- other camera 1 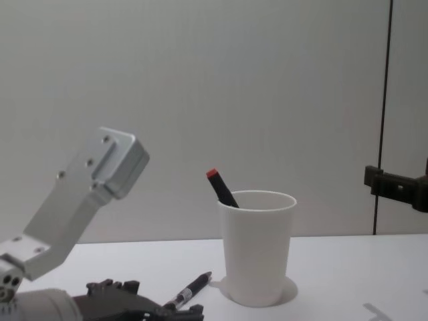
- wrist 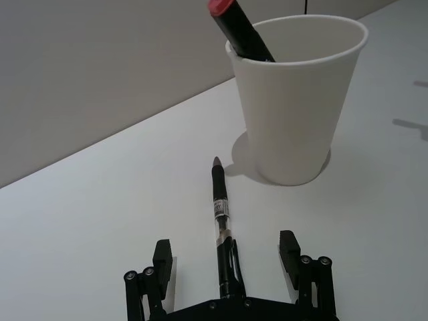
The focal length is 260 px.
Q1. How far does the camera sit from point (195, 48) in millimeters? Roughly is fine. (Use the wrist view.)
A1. ~341 millimeters

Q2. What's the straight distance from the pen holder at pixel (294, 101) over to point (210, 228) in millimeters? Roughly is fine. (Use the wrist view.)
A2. ~123 millimeters

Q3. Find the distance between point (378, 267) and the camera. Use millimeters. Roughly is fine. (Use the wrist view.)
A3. ~185 millimeters

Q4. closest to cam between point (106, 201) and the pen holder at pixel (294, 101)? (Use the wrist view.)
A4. the pen holder at pixel (294, 101)

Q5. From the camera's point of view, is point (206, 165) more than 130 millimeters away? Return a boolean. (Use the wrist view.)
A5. true

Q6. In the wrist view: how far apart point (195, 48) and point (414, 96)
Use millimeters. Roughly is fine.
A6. ~278 millimeters

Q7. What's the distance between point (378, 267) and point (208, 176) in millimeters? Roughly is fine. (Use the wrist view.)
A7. ~156 millimeters

